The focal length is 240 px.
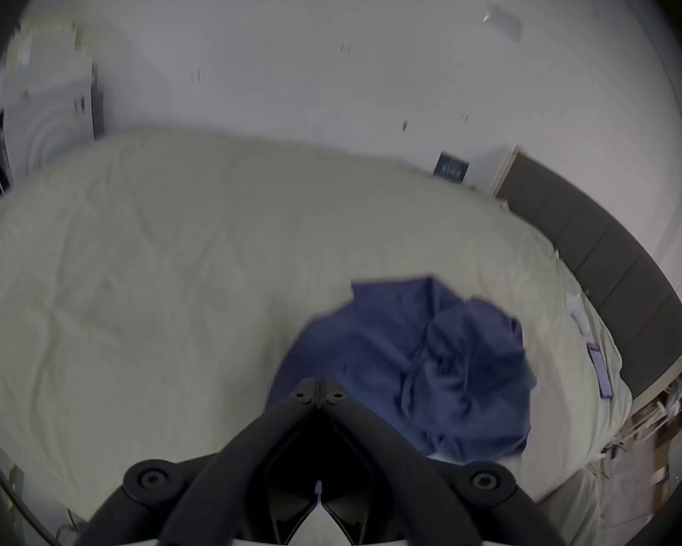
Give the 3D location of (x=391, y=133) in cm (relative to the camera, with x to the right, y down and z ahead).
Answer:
(24.1, -63.2, 97.6)

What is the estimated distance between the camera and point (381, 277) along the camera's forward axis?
36.0 centimetres

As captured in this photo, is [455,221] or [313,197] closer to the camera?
[313,197]

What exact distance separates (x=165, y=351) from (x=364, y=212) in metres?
0.43

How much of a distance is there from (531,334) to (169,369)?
56.9 centimetres

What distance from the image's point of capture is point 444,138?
3.246 ft

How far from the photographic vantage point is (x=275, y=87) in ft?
2.65

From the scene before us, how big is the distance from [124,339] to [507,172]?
58.05 inches

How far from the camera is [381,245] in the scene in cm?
42.2

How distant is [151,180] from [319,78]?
0.81m

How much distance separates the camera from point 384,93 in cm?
85.3

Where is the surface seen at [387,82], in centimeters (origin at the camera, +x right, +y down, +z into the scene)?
(21.4, -80.7, 82.1)

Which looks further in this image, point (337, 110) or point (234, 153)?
point (337, 110)

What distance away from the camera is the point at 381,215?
0.50 m

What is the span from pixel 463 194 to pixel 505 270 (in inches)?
19.72

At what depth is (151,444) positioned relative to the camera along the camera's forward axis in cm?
12.5

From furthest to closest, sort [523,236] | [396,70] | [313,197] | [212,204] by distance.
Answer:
1. [396,70]
2. [523,236]
3. [313,197]
4. [212,204]

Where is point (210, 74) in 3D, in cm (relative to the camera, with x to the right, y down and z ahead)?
(-54.5, -87.8, 71.9)

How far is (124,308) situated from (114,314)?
0.01m

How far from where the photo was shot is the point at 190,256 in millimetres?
282

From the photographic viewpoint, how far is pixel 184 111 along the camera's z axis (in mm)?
806

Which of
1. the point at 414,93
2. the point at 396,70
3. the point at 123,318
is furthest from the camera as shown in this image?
the point at 414,93

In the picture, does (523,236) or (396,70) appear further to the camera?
(396,70)
